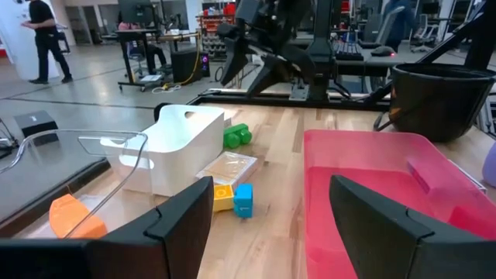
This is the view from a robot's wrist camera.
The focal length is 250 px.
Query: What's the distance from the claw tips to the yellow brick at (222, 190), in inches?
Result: 9.9 in
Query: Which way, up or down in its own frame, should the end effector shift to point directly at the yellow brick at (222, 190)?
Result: down
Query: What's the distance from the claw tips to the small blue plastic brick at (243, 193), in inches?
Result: 8.9 in
